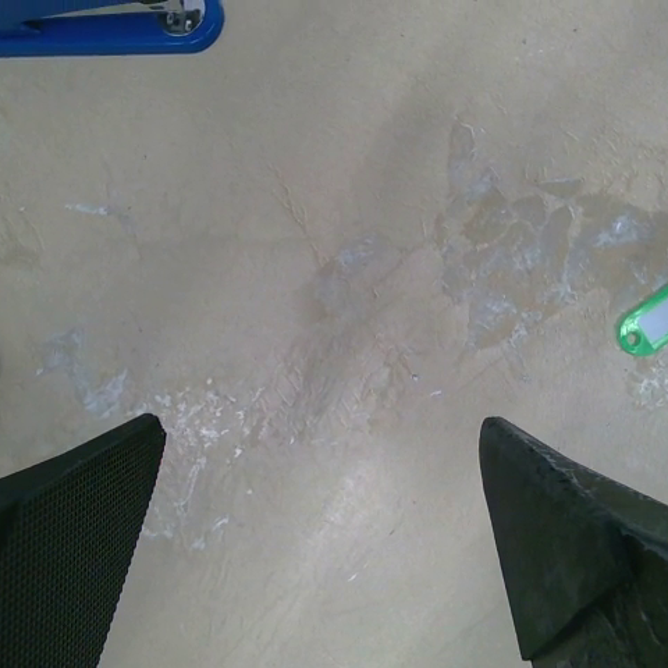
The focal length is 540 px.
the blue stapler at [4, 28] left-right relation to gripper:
Left.
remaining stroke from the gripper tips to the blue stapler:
248 millimetres.
